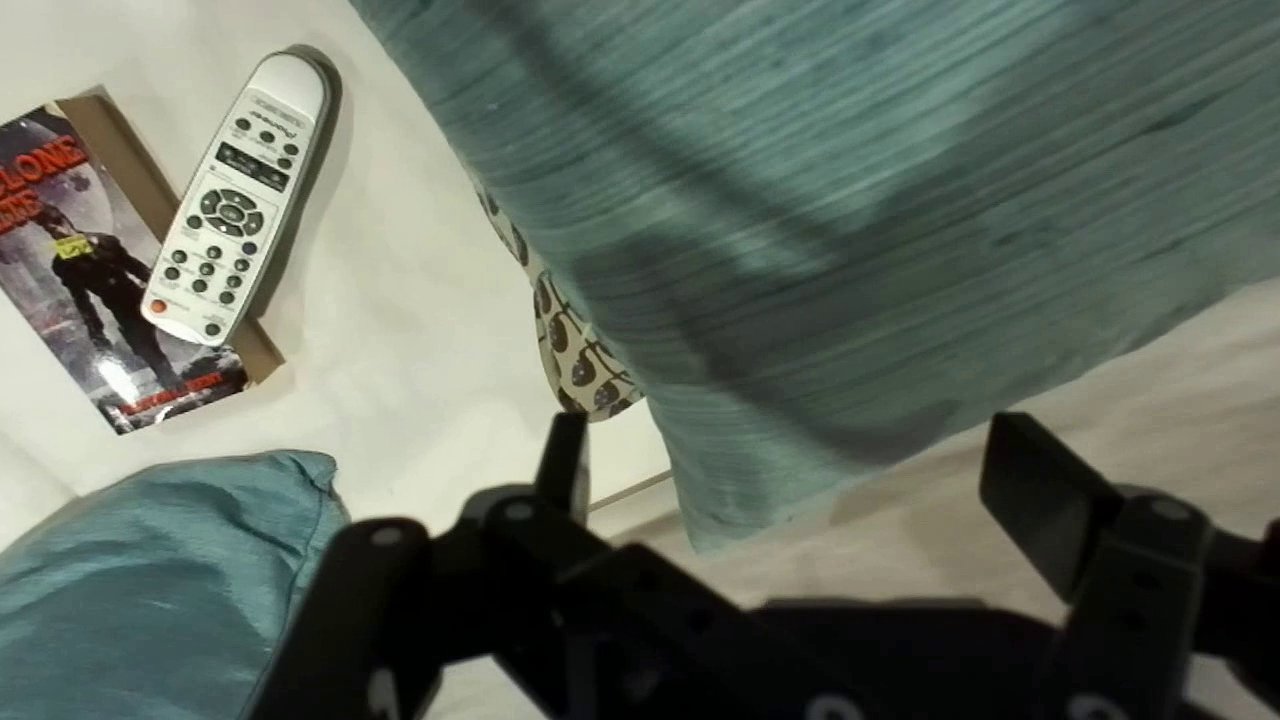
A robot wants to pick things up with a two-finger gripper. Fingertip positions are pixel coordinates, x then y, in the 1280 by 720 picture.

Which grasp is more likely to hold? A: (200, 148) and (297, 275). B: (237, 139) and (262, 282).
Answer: A

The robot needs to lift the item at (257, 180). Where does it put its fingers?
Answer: [[179, 164], [317, 263]]

